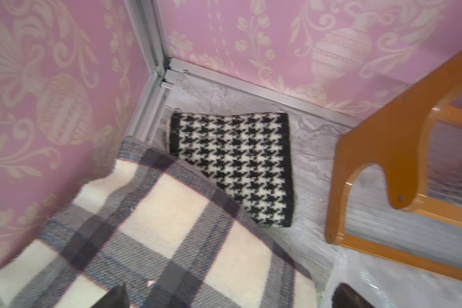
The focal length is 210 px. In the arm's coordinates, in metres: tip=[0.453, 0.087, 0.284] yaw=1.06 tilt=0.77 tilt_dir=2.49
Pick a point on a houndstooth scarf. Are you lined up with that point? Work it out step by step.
Houndstooth scarf: pixel (232, 162)
Where the gripper would land if lowered straight down: (212, 261)
Error right in the picture ≈ 0.033 m
Error up in the picture ≈ 0.137 m
Picture right, in the arm's axes = (cos(yaw), sin(yaw)) = (cos(1.06), sin(1.06)) = (0.489, 0.872)
Picture up, in the arm's axes = (-sin(yaw), cos(yaw)) = (-0.872, 0.489)
Move = error right × picture right + error up × picture up = 0.033 × (0.489, 0.872) + 0.137 × (-0.872, 0.489) = (-0.103, 0.096) m
Goal = tip + move = (0.453, 0.087) + (-0.103, 0.096) = (0.350, 0.183) m
Distance to move = √((-0.103)² + 0.096²) = 0.141 m
Lined up (within 0.02 m)? 0.141 ≥ 0.02, so no
